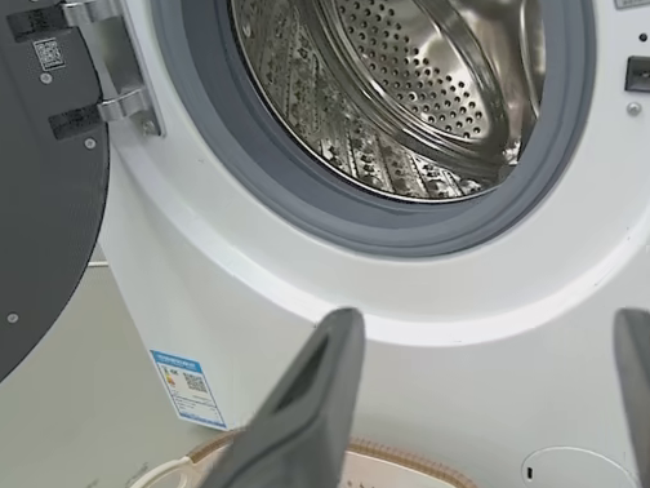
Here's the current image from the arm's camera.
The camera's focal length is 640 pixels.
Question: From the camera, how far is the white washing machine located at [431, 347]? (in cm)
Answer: ~55.6 centimetres

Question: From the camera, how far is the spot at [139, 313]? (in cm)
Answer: ~73.9 centimetres

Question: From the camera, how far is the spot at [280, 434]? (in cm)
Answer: ~8.6 centimetres

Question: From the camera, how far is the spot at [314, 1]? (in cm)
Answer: ~88.4 centimetres

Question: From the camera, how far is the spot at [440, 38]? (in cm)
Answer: ~82.0 centimetres

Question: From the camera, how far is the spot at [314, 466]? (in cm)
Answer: ~8.7 centimetres

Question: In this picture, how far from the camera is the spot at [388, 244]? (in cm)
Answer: ~54.4 centimetres

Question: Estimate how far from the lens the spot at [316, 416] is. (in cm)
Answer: ~8.8 centimetres

